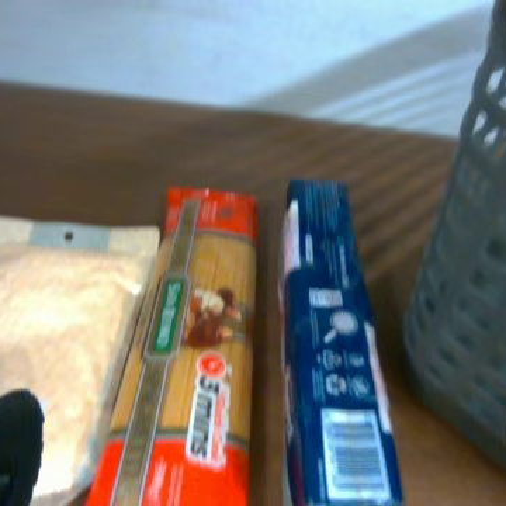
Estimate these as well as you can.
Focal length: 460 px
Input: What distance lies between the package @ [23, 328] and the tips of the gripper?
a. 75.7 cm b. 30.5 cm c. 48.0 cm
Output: b. 30.5 cm
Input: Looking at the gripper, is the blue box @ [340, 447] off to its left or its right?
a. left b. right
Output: b. right
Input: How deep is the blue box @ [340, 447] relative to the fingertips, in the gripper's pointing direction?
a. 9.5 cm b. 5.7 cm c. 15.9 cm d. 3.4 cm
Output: a. 9.5 cm
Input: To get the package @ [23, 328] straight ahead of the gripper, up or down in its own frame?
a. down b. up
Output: a. down
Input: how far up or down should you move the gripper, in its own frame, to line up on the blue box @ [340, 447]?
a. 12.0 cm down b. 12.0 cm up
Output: a. 12.0 cm down
